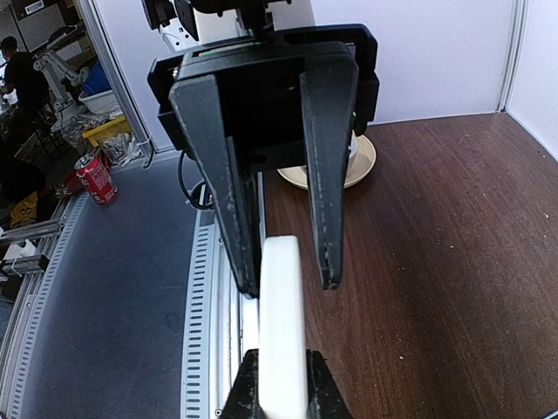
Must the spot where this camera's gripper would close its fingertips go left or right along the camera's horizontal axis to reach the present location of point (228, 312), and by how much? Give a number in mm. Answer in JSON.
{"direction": "left", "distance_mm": 78}

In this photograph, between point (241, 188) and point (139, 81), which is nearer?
point (241, 188)

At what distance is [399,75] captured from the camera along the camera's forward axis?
631 mm

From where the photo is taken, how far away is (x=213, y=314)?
0.395 metres

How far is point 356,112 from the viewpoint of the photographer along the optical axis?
14.6 cm

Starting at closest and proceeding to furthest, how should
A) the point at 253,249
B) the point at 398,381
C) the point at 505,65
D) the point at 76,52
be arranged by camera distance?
the point at 253,249 < the point at 398,381 < the point at 505,65 < the point at 76,52

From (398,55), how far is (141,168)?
27.03 inches

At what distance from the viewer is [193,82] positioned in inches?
3.88

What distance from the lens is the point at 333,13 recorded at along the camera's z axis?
0.522 meters

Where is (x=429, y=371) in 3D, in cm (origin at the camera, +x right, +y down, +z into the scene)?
(17.9, 20.0, 29.4)

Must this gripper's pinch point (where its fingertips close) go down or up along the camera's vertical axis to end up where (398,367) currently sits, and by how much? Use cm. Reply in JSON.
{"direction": "down", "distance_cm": 14.1}

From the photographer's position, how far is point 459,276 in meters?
0.373

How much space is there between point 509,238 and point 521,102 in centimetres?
49.9

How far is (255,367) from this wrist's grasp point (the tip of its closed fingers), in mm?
18

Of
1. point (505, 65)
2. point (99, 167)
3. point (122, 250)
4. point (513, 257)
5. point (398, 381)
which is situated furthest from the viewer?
point (505, 65)

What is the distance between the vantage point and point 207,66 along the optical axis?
10.3 centimetres

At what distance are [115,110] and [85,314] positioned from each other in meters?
0.606

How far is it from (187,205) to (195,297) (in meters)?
0.206

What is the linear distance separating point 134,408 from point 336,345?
29.1cm

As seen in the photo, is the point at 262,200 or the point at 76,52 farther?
the point at 76,52

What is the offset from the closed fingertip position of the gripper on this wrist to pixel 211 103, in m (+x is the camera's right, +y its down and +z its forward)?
(-0.027, -0.091, 0.005)

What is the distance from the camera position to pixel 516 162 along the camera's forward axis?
50.7 centimetres

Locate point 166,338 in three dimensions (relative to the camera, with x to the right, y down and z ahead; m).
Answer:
(-0.168, 0.188, 0.376)

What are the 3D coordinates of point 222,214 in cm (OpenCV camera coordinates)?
(-1.9, 0.2, 9.1)

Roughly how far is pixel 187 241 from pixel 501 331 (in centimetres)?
51.7

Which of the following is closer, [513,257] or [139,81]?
[513,257]

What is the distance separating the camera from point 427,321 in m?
0.339
